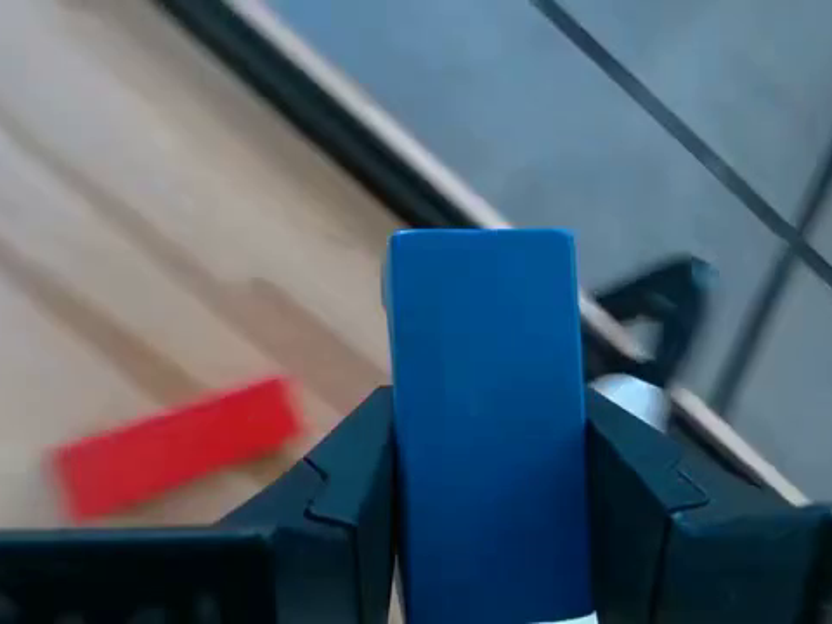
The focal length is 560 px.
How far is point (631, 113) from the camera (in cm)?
164.5
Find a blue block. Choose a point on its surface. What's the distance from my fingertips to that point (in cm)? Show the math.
Where the fingertips would meet: at (478, 410), depth ≈ 10.9 cm
Blue block: at (477, 283), depth ≈ 8.8 cm
Ahead = object depth - fingertip depth = 8.8 - 10.9 = -2.1 cm
Right of the fingertips ≈ -0.2 cm
Down from the fingertips ≈ -2.3 cm
Distance = √(ahead² + right² + down²) = √((-2.1)² + (-0.2)² + (-2.3)²) = 3.1 cm
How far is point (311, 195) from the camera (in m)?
0.286
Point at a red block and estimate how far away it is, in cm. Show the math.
Position in the image: (120, 467)
Opposite edges: (166, 413), (188, 478)
Apparent size = √((188 - 166)² + (478 - 413)²) = 69 px
Real size ≈ 2.7 cm
Depth = focal length × real size / apparent size = 560 × 2.7 / 69 = 21.9 cm
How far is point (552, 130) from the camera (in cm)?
151.7
